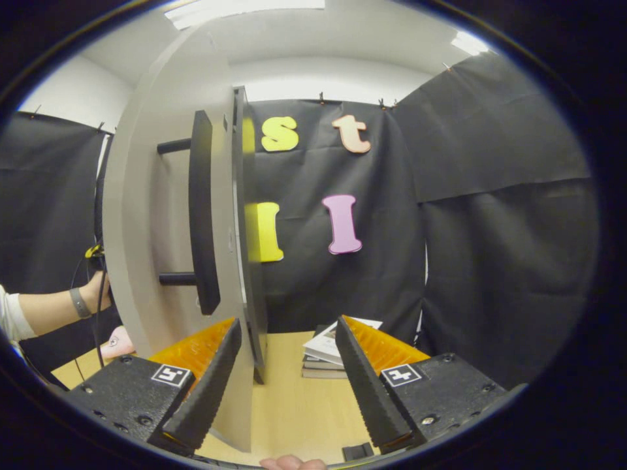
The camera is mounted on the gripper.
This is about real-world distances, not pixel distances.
what is distance between pixel 371,229 and pixel 392,183
Round it. Answer: ~0.08 m
How far is pixel 305,326 from me, looking through this camera? Round it. Answer: ~0.26 m
Can you tell how far pixel 392,207 is from the camera? Round it. Answer: ~0.28 m
Say the depth of pixel 368,251. Round it. Answer: ~0.28 m
What's the camera's distance to pixel 379,187? Round it. Answer: ~0.28 m
Give the 3D distance separating pixel 365,149 and pixel 379,187. Round it. Answer: ~0.07 m
How much distance separates the camera from pixel 365,149? Round it. Answer: ~0.28 m
Could you estimate how far pixel 392,183 is from the camera? Round it. Answer: ~0.28 m
